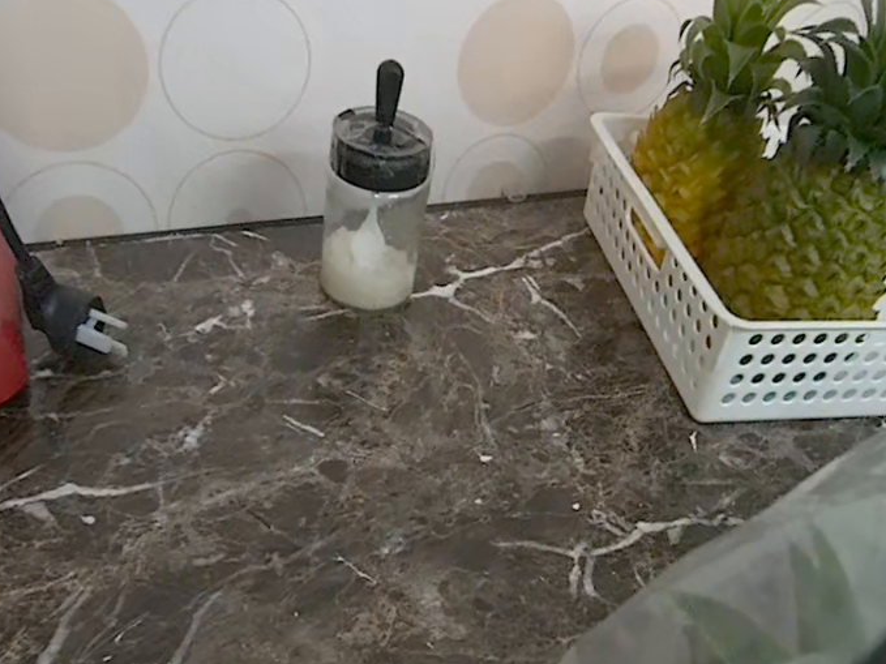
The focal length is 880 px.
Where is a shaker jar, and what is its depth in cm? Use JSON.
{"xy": [380, 141], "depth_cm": 52.3}
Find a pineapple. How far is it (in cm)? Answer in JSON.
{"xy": [797, 255], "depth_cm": 52.9}
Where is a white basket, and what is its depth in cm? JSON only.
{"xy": [807, 369], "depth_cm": 53.7}
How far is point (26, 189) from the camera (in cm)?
58.8
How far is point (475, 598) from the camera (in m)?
0.43
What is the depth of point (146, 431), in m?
0.47
